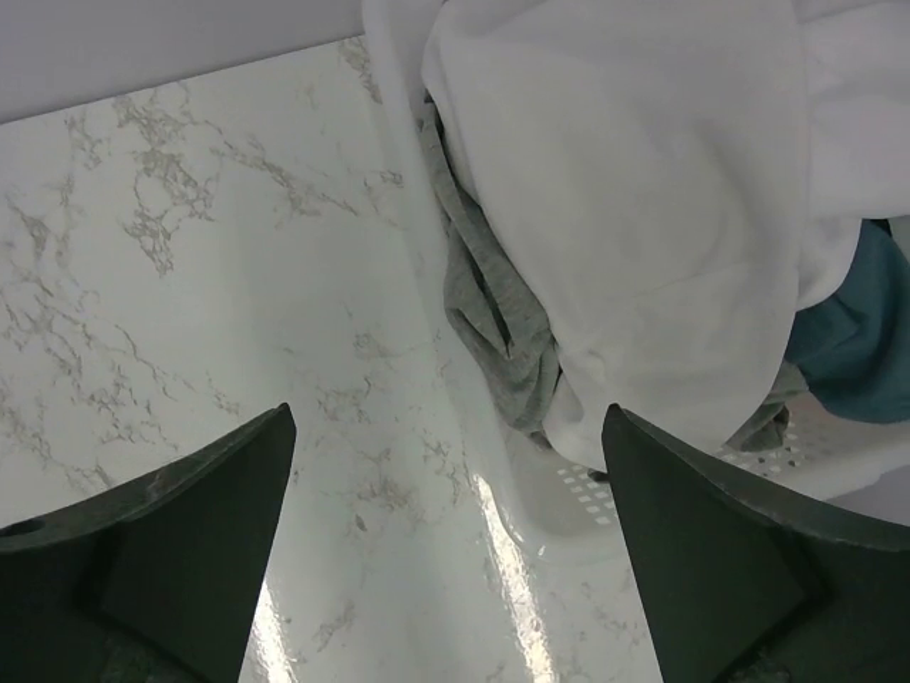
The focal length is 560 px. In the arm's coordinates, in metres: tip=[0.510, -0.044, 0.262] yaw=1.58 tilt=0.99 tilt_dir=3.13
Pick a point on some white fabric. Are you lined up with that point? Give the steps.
White fabric: at (627, 135)
Spot straight below the gripper: (439, 415)
Error right in the picture ≈ 0.087 m
Error up in the picture ≈ 0.130 m
Picture right, in the arm's axes = (cos(yaw), sin(yaw)) = (cos(1.58), sin(1.58)) = (-0.009, 1.000)
Picture up, in the arm's axes = (-sin(yaw), cos(yaw)) = (-1.000, -0.009)
Move = error right × picture right + error up × picture up = 0.087 × (-0.009, 1.000) + 0.130 × (-1.000, -0.009) = (-0.131, 0.086) m
Target = tip + move = (0.510, -0.044) + (-0.131, 0.086) = (0.379, 0.042) m
Length of the move = √((-0.131)² + 0.086²) = 0.157 m
Lined up (within 0.02 m)? 0.157 ≥ 0.02, so no
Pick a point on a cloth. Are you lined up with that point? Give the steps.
Cloth: at (498, 316)
Spot straight below the gripper: (439, 415)
Error right in the picture ≈ 0.028 m
Error up in the picture ≈ 0.051 m
Picture right, in the arm's axes = (cos(yaw), sin(yaw)) = (cos(1.58), sin(1.58)) = (-0.009, 1.000)
Picture up, in the arm's axes = (-sin(yaw), cos(yaw)) = (-1.000, -0.009)
Move = error right × picture right + error up × picture up = 0.028 × (-0.009, 1.000) + 0.051 × (-1.000, -0.009) = (-0.051, 0.028) m
Target = tip + move = (0.510, -0.044) + (-0.051, 0.028) = (0.459, -0.016) m
Length of the move = √((-0.051)² + 0.028²) = 0.058 m
Lined up (within 0.02 m)? 0.058 ≥ 0.02, so no
